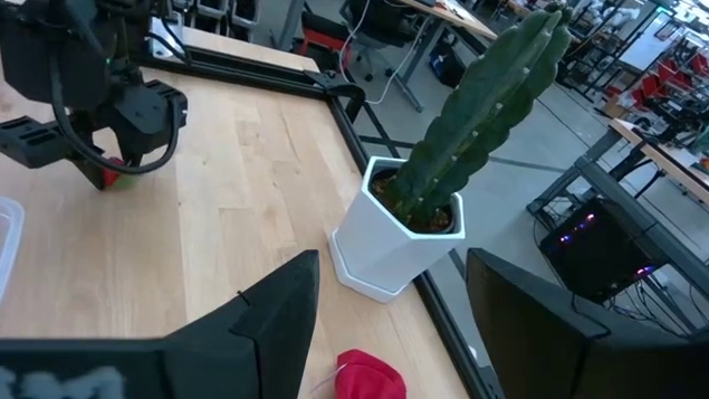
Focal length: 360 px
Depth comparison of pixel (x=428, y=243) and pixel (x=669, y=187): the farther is pixel (x=669, y=187).
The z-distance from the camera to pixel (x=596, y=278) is 2.1 metres.
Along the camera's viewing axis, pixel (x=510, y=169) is 3.2 metres out.
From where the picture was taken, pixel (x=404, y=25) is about 3.2 metres away.
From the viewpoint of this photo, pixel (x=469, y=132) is 0.3 metres away.
